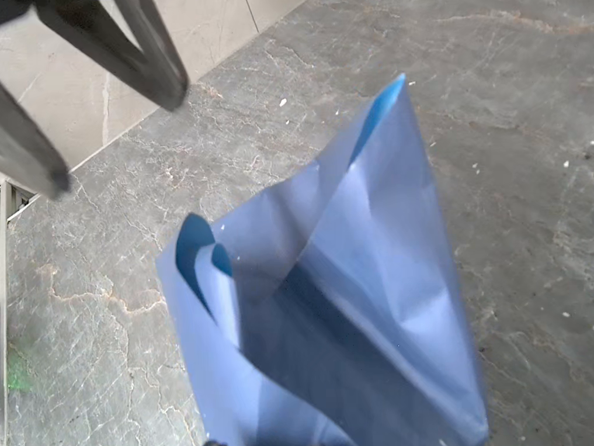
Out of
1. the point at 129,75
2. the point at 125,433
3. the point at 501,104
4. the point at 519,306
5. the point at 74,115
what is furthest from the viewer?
the point at 74,115

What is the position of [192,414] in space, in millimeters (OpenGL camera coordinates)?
(-78, -131, -280)

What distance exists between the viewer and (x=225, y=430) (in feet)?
0.323

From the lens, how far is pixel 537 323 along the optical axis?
0.809 feet

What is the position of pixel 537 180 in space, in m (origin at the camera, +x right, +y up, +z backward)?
(0.171, 0.028, -0.297)

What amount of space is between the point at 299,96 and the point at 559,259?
0.286 m

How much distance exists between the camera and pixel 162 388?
298 mm

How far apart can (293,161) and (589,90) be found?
242mm

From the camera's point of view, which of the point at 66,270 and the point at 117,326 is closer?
the point at 117,326

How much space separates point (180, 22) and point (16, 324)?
0.424 m

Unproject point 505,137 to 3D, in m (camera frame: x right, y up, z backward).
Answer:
(0.163, 0.062, -0.326)

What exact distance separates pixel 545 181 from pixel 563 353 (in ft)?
0.384

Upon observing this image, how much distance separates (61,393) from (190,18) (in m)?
0.478

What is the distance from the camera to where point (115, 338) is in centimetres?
33.8

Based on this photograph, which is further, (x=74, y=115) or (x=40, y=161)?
(x=74, y=115)

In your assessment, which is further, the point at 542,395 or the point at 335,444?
the point at 542,395

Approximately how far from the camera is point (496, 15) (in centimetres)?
40.5

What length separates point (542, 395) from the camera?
226mm

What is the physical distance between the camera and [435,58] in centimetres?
40.1

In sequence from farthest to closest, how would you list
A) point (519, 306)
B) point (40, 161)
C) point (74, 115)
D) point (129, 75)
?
point (74, 115), point (519, 306), point (129, 75), point (40, 161)

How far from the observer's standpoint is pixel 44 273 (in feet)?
1.370

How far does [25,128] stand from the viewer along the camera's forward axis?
0.089m

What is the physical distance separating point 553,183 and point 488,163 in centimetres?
4.5
